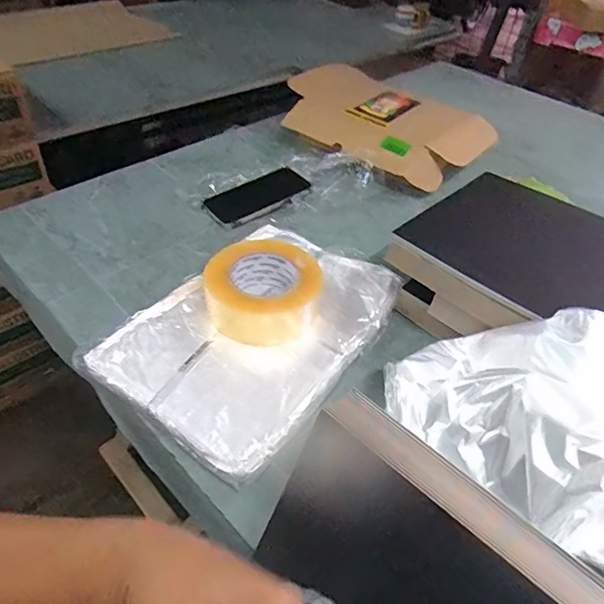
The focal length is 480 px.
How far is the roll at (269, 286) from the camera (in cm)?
55.8
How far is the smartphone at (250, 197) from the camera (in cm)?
75.9
